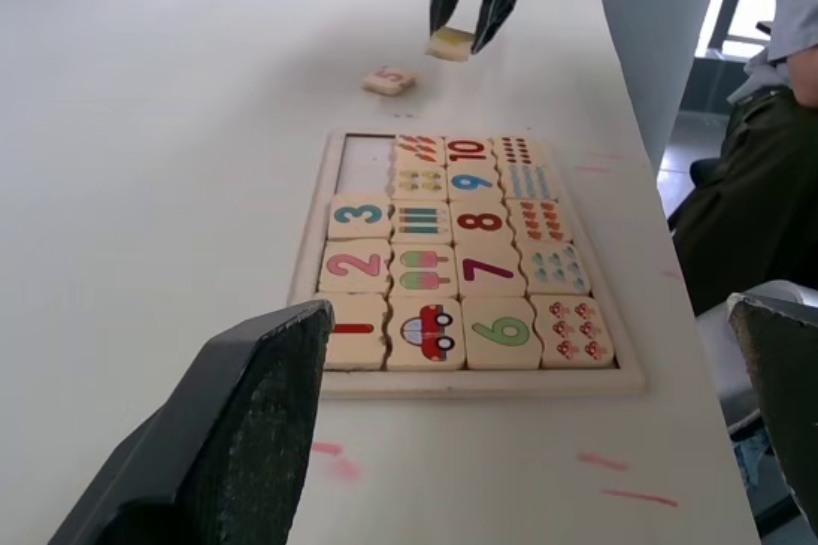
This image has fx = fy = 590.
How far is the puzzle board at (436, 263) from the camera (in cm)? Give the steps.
Actual span: about 13.3 cm
Edge pixels: (297, 263), (599, 263)
Apparent span = 599 - 297 = 302 px
Depth = focal length * actual span / apparent span = 590 * 13.3 / 302 = 26.0 cm
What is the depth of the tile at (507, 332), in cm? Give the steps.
Actual span: about 2.6 cm
Edge pixels: (464, 332), (533, 332)
Apparent span = 533 - 464 = 69 px
Depth = focal length * actual span / apparent span = 590 * 2.6 / 69 = 22.2 cm
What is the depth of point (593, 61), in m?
0.500
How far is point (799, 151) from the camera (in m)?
0.808
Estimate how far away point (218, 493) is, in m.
0.060
